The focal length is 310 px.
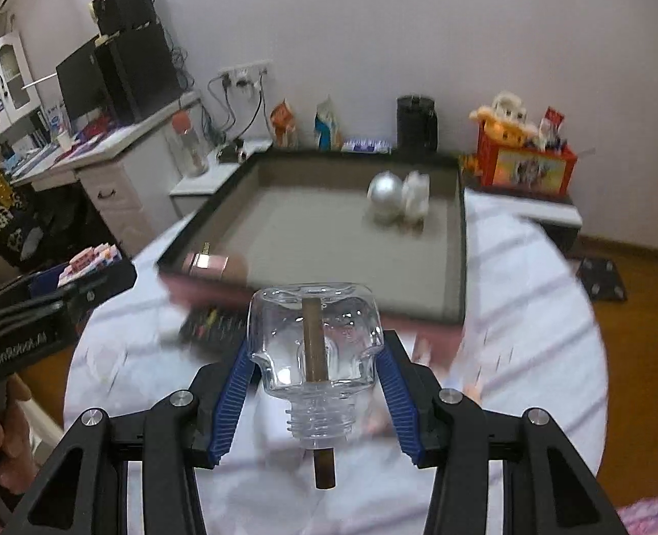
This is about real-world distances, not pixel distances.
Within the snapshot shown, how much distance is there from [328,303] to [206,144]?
1362mm

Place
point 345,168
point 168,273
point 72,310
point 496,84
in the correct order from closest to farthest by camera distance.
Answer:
point 72,310, point 168,273, point 345,168, point 496,84

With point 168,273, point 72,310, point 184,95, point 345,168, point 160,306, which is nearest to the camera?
point 72,310

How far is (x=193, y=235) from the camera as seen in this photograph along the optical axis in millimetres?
324

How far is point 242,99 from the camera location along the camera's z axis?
1.122m

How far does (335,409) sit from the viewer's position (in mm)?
100

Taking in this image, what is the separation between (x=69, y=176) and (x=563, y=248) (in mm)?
1842

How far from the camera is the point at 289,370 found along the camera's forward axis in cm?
10.7

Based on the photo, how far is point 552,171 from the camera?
0.785 m

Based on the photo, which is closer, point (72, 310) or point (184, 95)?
point (72, 310)

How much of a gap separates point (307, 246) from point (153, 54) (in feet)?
3.745

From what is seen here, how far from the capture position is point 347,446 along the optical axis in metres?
0.197

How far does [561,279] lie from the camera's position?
0.859ft

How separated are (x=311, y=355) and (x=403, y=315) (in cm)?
11.5

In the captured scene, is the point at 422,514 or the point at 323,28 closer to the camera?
the point at 422,514

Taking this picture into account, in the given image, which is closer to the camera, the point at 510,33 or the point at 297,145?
the point at 510,33

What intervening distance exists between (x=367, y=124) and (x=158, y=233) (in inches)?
35.35

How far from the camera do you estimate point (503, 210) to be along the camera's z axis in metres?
0.350

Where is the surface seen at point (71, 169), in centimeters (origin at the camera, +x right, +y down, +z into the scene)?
(-100.1, -37.8, 87.5)

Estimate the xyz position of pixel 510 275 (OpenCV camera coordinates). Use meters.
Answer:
(0.182, 0.009, 0.278)

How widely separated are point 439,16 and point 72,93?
1.753 m

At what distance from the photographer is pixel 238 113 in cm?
117.5

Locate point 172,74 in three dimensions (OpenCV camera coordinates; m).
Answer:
(-0.628, -0.781, 0.982)
